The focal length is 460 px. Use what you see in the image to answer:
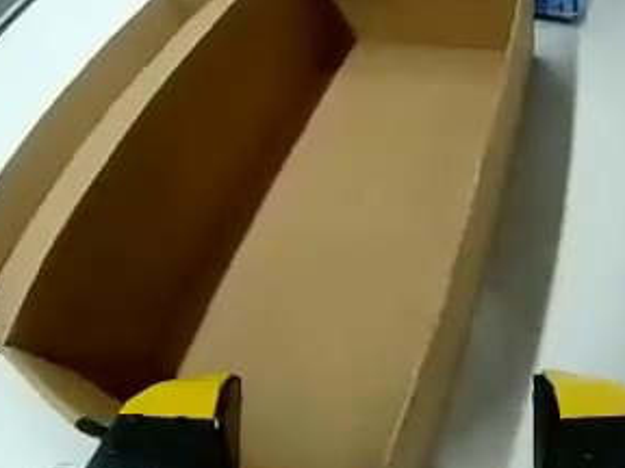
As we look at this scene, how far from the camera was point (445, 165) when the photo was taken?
23.6 centimetres

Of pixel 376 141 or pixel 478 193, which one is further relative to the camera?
pixel 376 141

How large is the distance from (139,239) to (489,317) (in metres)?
0.165

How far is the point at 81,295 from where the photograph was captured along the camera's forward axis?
0.607ft

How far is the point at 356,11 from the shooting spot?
28.8 cm

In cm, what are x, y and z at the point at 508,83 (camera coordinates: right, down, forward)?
(7.4, -5.7, 15.6)

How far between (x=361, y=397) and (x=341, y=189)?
113 millimetres

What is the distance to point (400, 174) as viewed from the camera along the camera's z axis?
0.795 ft

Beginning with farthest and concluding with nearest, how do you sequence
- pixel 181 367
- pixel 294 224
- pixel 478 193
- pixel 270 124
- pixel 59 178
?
pixel 59 178 > pixel 270 124 > pixel 294 224 > pixel 181 367 > pixel 478 193

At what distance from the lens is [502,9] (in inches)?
9.38

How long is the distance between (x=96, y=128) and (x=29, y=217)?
86 millimetres

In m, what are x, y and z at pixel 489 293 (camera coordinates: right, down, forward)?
(0.080, 0.029, 0.198)

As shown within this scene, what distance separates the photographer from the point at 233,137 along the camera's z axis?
0.825ft

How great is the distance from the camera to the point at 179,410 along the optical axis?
0.098m

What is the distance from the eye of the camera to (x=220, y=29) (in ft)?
0.735

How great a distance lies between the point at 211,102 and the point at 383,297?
0.435 ft

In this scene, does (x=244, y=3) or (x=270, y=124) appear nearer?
(x=244, y=3)

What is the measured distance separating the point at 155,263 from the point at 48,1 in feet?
2.709

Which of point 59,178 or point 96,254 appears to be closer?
point 96,254

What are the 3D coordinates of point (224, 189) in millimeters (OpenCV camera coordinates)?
(-50, -24, 254)

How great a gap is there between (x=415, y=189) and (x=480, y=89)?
0.082m

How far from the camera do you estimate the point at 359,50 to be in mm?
307

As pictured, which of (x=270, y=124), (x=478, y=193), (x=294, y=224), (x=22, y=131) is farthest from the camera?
(x=22, y=131)
